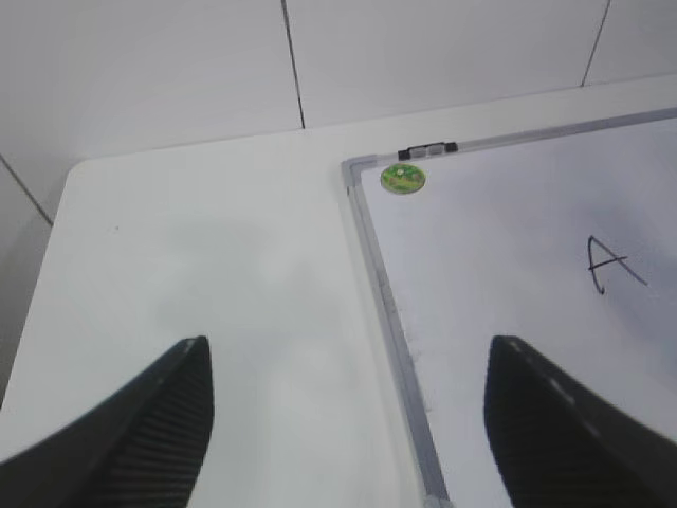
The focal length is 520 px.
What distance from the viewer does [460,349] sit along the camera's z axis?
0.481 m

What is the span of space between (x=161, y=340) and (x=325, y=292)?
17.0cm

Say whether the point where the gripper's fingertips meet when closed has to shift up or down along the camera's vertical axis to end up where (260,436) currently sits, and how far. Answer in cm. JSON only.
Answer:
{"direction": "down", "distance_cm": 14.0}

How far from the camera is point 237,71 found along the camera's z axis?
64.4 centimetres

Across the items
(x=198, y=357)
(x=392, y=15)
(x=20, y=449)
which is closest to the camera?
(x=198, y=357)

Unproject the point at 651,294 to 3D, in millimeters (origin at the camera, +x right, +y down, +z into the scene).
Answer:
(299, 55, 502)

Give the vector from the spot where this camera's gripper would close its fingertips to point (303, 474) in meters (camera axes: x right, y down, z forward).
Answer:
(-0.031, 0.163, 0.308)

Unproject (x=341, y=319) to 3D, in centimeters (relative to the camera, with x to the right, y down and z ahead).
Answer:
(0.2, 8.2, 52.2)

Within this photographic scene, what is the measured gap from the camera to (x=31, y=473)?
0.225ft

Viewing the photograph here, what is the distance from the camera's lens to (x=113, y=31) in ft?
1.923

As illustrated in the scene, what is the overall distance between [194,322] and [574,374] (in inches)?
14.29

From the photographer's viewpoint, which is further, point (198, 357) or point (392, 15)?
point (392, 15)

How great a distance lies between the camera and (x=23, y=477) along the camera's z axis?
0.068m

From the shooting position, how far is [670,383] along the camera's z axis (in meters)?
0.446

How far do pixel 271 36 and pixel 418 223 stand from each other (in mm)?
281

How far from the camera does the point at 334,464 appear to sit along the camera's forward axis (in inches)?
17.04

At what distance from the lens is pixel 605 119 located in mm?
668

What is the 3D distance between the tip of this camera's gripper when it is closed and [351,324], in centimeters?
40.1

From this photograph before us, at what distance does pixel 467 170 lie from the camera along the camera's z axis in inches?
24.76

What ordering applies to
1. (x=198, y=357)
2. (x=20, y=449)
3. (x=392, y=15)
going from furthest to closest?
1. (x=392, y=15)
2. (x=20, y=449)
3. (x=198, y=357)

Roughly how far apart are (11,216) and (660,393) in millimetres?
806

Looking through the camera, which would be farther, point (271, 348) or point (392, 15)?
point (392, 15)

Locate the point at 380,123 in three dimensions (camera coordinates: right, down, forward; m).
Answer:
(0.058, -0.158, 0.720)

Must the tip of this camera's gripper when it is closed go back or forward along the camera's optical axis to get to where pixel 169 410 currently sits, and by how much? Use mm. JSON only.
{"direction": "back", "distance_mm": 26}

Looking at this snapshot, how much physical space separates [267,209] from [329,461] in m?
0.304

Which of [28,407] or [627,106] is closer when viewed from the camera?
[28,407]

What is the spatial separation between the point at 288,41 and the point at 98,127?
0.886 feet
